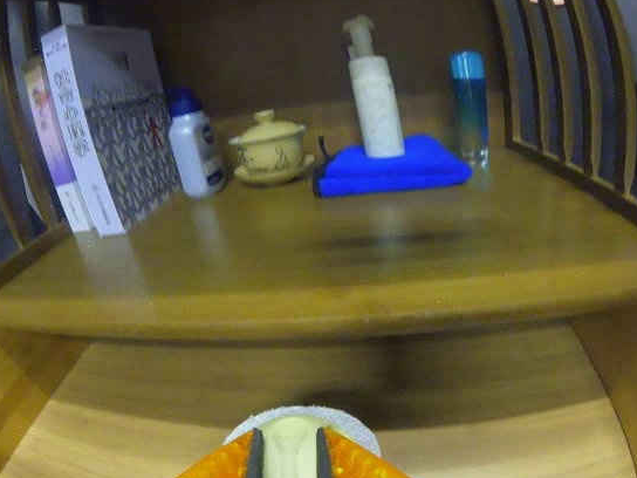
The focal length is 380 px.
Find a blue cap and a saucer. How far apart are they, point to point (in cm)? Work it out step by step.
Blue cap: at (182, 103), depth ≈ 34.4 cm
Saucer: at (273, 176), depth ≈ 37.7 cm
Gap in the image plane ≈ 12.5 cm
Depth gap = 37.7 - 34.4 = 3.3 cm
Distance = √(gap in the image plane² + depth gap²) = √(12.5² + 3.3²) = 12.9 cm
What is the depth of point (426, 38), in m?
0.36
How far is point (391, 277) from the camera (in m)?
0.20
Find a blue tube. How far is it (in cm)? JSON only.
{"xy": [470, 103], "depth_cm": 32.4}
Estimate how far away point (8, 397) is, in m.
0.25
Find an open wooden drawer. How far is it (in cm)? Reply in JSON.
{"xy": [509, 434], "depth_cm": 19.5}
